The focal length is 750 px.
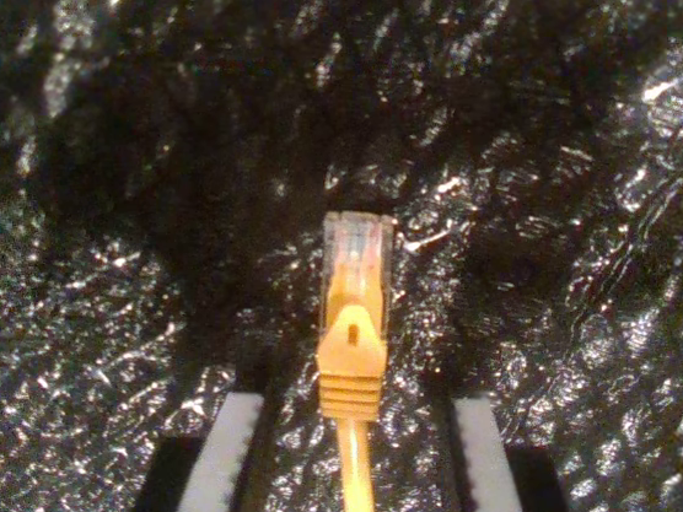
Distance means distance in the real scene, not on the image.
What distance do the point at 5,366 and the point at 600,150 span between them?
11.0 centimetres

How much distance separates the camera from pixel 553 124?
0.389ft

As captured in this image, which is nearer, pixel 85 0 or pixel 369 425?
pixel 85 0

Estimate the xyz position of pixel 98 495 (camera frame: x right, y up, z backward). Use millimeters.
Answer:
(-50, -49, -157)

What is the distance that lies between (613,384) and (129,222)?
10.0 cm

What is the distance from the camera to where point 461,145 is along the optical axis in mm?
120

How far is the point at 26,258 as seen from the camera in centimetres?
12.6

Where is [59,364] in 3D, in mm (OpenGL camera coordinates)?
(-51, -20, -139)

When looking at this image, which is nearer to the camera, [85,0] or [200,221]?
[85,0]

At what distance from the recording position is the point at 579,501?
172 millimetres

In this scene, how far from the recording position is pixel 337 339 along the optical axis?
0.405 ft

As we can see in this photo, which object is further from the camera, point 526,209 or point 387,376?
point 387,376

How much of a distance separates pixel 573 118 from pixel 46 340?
9.8 centimetres

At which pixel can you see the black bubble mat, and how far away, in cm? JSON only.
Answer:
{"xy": [108, 267], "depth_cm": 12.8}

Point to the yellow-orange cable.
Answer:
(353,475)

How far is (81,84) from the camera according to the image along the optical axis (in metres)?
0.11

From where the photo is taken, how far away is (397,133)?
0.12m

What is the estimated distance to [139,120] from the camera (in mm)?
114

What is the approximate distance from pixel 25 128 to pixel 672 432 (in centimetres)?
14.0
